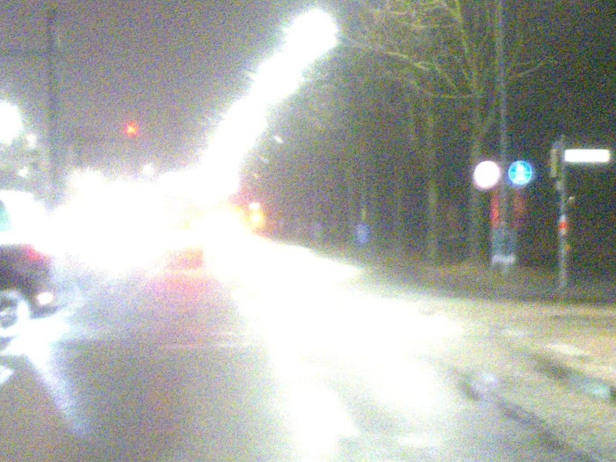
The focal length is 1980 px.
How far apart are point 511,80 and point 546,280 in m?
6.67

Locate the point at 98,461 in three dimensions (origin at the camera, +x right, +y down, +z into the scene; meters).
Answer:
(-1.36, 1.49, 12.77)

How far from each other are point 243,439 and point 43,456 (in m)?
1.59

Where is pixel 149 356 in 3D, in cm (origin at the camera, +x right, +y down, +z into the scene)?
(-175, 138, 2182)

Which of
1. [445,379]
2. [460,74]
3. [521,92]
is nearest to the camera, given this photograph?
[445,379]

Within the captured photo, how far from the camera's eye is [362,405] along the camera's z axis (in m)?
16.8

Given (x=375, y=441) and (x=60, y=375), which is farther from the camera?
(x=60, y=375)

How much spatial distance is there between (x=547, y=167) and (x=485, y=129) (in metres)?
1.91

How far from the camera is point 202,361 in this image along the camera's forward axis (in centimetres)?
2106

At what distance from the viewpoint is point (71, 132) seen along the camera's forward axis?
45194mm

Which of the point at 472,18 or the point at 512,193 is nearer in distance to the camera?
the point at 512,193

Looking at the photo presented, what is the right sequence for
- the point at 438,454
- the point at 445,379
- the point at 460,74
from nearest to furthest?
the point at 438,454 → the point at 445,379 → the point at 460,74

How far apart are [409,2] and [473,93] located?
368 inches

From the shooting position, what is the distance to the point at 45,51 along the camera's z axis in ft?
149

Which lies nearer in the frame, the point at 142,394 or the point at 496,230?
the point at 142,394

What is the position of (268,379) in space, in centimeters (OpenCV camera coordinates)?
(-39, 143, 1923)

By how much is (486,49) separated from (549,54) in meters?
2.15

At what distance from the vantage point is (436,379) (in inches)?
741

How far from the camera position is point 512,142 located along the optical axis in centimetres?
5313

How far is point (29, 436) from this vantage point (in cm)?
1423

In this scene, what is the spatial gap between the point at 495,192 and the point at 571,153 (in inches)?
276

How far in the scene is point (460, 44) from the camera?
61502mm

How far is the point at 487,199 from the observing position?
174 ft
